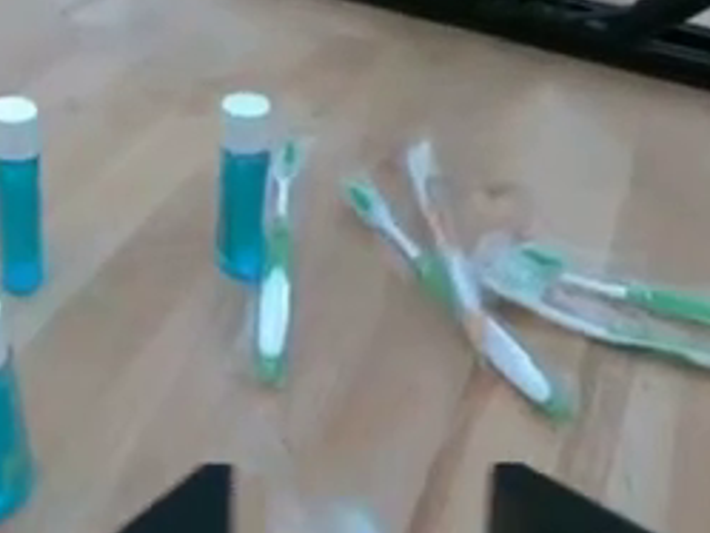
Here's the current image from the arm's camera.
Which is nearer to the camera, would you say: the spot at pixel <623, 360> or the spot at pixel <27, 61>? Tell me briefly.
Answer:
The closer one is the spot at pixel <623, 360>.
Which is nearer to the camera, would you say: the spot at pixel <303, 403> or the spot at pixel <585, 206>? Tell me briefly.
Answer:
The closer one is the spot at pixel <303, 403>.
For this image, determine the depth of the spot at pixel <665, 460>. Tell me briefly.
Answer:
It's 40.7 cm away.
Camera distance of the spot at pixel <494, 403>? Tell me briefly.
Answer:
The depth is 41.9 cm.
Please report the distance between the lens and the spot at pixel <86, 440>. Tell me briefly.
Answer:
Roughly 36.9 cm.
